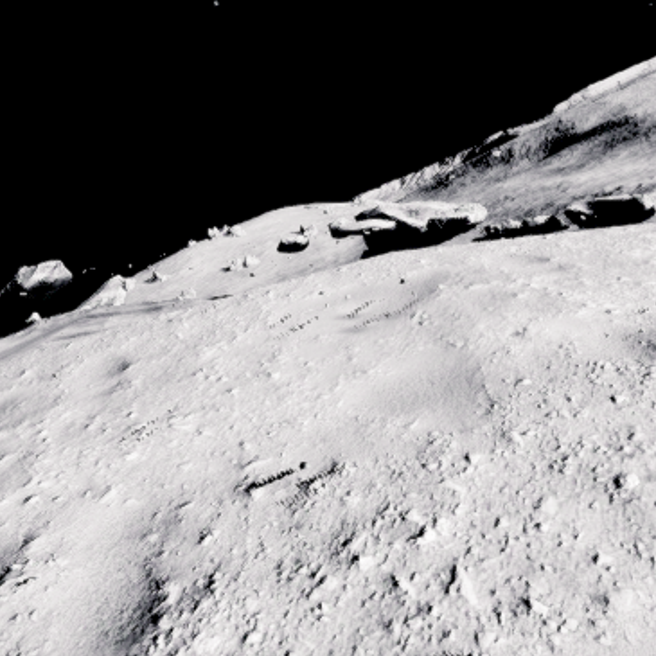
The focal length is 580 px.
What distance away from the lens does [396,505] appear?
9.34 ft

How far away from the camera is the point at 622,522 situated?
239 centimetres

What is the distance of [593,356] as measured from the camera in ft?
11.5

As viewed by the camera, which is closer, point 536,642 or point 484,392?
point 536,642

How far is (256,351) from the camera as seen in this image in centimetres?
496

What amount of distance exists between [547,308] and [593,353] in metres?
0.88

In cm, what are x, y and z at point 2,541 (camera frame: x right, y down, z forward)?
(-192, 126, 328)

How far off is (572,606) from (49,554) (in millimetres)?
2624

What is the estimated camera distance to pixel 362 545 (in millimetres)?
2674

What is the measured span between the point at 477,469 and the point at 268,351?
7.91 feet

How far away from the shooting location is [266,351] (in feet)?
16.1

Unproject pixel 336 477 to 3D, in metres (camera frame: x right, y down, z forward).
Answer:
(0.04, 0.82, 3.18)

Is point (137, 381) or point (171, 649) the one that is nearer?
point (171, 649)

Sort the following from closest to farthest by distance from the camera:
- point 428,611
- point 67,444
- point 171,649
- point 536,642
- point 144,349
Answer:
point 536,642, point 428,611, point 171,649, point 67,444, point 144,349

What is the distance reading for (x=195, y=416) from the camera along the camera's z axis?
4.17m

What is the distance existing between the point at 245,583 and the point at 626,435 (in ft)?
6.31

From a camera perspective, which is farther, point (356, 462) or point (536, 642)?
point (356, 462)

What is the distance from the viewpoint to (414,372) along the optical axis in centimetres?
397

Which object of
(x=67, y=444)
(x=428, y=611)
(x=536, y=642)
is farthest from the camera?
(x=67, y=444)

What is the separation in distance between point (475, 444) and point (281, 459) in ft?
3.77

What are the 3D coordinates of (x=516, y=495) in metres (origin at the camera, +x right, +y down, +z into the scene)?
(0.85, 0.76, 2.69)

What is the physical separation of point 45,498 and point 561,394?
3191mm

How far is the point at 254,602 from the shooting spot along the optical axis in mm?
2543
